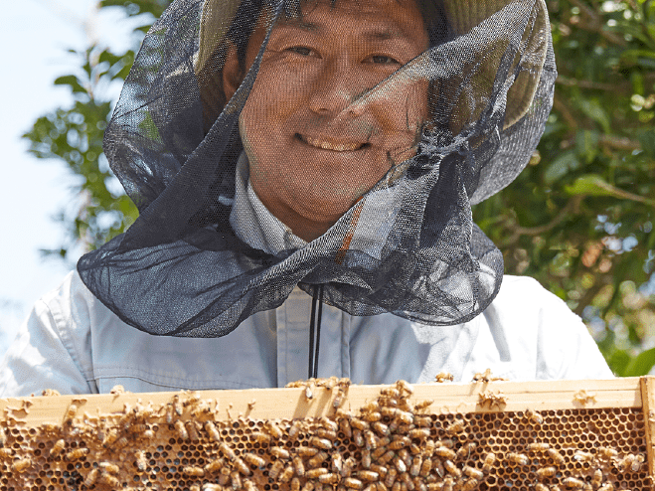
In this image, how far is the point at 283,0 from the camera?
2214 millimetres

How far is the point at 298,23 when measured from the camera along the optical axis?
7.37ft

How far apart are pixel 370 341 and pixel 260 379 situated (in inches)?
10.4

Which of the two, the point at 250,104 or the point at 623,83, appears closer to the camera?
the point at 250,104

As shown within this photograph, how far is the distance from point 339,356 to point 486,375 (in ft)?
1.75

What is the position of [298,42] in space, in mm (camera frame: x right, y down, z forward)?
(-61, -434, 2250)

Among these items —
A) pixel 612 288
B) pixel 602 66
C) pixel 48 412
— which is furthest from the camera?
pixel 612 288

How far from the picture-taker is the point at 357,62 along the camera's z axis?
2235 mm

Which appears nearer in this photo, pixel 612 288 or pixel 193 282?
pixel 193 282

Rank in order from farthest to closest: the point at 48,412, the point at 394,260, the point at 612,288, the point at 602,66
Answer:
the point at 612,288 → the point at 602,66 → the point at 394,260 → the point at 48,412

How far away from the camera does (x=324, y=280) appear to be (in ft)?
7.05

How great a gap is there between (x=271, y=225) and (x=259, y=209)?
5cm

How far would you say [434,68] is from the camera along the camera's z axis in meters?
2.17

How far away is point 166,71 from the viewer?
233 centimetres

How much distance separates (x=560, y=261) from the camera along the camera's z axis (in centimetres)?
414

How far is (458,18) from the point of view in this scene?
234 centimetres

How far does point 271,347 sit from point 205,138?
0.48 metres

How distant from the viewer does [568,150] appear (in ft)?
11.7

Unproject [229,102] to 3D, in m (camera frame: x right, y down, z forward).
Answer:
(-0.20, -0.30, 2.20)

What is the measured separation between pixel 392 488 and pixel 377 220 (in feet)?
1.95

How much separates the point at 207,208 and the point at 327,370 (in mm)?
447

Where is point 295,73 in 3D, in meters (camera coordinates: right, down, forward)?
(-0.07, -0.36, 2.23)

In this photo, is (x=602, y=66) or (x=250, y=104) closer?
(x=250, y=104)
